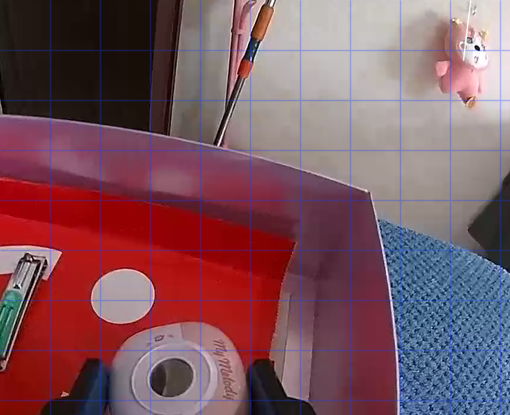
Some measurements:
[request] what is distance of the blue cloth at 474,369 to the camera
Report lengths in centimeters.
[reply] 19.7
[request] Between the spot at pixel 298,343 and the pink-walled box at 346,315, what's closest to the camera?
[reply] pink-walled box at 346,315
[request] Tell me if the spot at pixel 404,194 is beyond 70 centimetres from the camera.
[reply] yes
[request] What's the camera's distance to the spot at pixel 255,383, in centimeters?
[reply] 10.0
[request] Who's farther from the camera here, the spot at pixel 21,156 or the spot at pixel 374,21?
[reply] spot at pixel 374,21
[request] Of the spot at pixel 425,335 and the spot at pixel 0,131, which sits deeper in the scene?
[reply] spot at pixel 425,335
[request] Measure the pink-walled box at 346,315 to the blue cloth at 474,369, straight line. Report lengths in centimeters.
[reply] 13.7
